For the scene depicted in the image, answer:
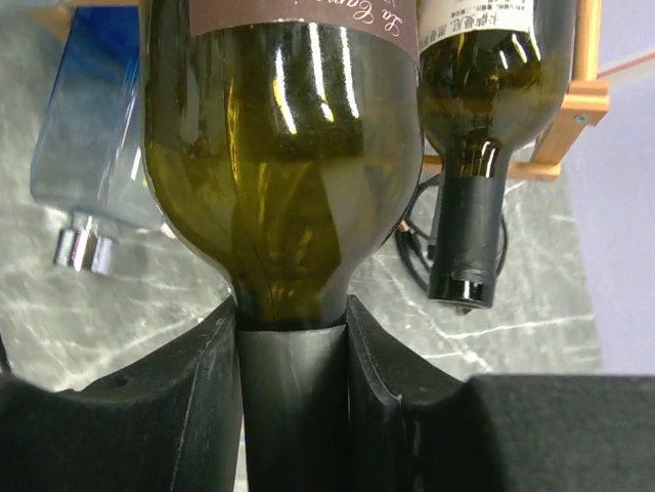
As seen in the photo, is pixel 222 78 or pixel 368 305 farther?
pixel 368 305

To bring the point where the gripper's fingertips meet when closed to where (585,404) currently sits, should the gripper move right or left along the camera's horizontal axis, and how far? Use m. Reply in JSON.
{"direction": "right", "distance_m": 0.029}

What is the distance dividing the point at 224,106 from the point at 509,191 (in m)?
0.565

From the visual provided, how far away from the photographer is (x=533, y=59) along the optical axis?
19.6 cm

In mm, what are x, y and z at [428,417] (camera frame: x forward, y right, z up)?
(44, 10, -17)

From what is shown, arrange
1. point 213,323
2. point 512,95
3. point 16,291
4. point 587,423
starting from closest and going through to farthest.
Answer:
point 587,423, point 213,323, point 512,95, point 16,291

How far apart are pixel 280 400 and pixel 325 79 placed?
0.070m

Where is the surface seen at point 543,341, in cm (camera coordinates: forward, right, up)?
(61.2, 29.4, -13.0)

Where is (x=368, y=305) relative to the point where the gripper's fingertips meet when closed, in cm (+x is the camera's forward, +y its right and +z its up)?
(30.8, 5.2, -4.3)

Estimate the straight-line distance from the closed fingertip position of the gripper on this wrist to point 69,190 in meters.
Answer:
0.169

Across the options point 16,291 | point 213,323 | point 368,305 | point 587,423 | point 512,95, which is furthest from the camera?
point 368,305

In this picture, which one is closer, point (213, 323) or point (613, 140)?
point (213, 323)

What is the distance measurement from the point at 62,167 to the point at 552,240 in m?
0.608

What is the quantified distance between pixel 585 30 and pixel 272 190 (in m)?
0.265

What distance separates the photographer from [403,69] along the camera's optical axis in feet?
0.328

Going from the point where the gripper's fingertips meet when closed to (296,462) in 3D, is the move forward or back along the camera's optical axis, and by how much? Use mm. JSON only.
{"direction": "back", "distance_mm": 48}

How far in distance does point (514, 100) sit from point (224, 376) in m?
0.172

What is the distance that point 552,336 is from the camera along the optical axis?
622mm

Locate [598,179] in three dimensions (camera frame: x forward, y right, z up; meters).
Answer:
(0.632, 0.381, 0.093)

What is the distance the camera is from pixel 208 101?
0.086 metres

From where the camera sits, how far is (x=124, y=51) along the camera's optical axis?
24.9cm

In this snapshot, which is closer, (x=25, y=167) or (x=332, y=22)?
(x=332, y=22)

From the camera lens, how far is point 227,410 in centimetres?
10.5

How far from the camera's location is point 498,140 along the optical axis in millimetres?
203

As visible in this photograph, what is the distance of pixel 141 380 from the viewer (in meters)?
0.073

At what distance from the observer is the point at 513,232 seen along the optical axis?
58.7cm

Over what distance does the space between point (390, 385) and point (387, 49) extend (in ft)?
0.226
